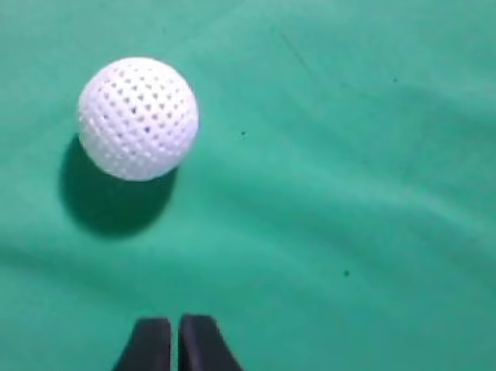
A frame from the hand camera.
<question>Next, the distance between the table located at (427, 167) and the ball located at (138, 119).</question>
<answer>About 11.7 centimeters</answer>
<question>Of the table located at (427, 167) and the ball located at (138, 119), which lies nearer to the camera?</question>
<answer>The ball</answer>
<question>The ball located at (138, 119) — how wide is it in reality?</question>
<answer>About 3.9 centimeters</answer>
